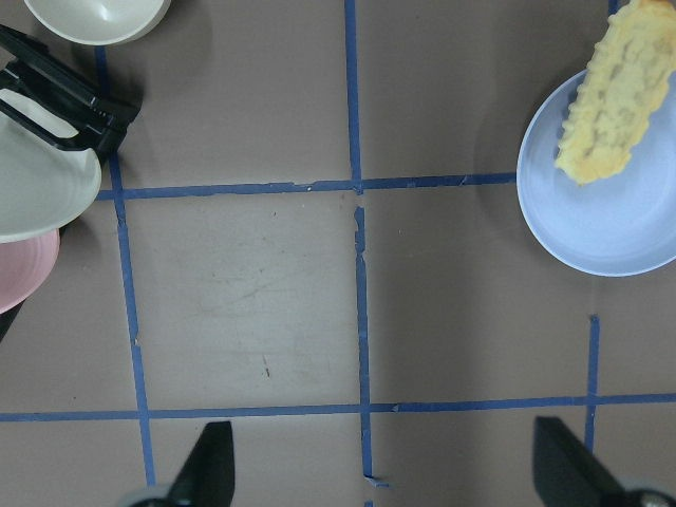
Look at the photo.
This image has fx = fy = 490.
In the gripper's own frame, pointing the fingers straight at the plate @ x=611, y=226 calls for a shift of 0.25 meters right and 0.05 meters up.
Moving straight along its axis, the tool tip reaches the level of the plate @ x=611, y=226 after 0.33 meters.
